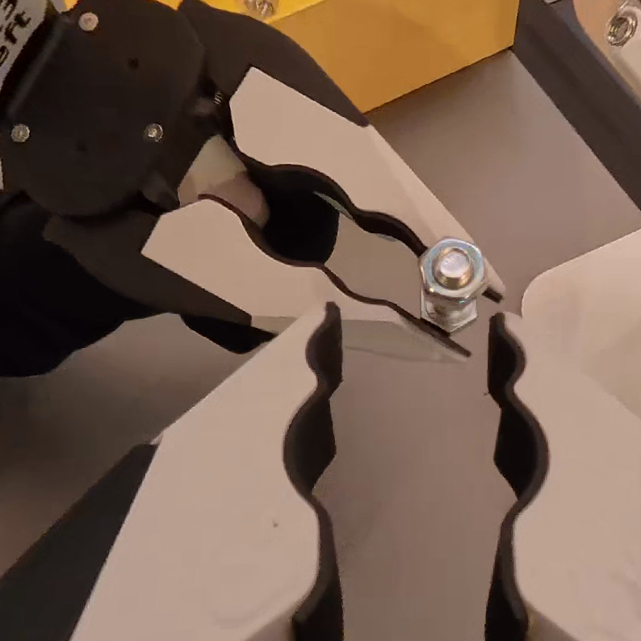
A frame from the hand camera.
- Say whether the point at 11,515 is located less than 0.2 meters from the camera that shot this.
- No.
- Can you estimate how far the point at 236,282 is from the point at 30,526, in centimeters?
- Roughly 26.5 centimeters.
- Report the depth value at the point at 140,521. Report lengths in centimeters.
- Roughly 8.3 centimeters.
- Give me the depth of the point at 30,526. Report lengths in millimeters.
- Roughly 386 millimeters.
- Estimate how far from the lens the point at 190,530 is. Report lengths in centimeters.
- Roughly 8.1 centimeters.
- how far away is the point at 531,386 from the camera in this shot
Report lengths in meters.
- Roughly 0.103 meters.
